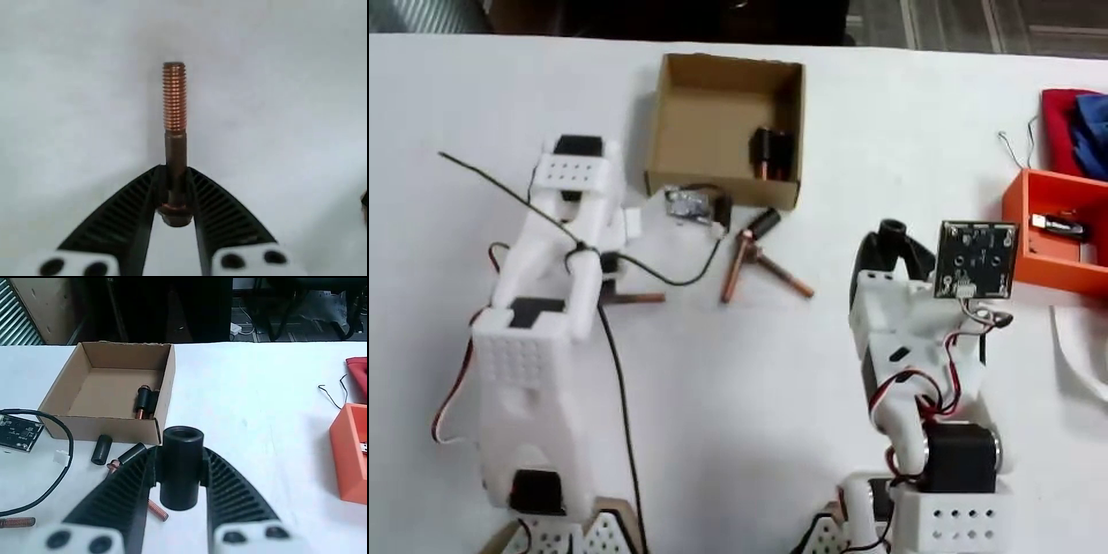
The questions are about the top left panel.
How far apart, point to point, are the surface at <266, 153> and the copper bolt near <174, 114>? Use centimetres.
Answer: approx. 7.4 centimetres
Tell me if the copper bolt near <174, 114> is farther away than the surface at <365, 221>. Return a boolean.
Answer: false
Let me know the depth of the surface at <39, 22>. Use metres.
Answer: approx. 0.098 metres
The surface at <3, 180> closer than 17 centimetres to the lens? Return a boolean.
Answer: true
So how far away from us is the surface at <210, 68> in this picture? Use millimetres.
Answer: approx. 126 millimetres
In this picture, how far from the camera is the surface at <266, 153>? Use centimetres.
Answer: approx. 16.0 centimetres
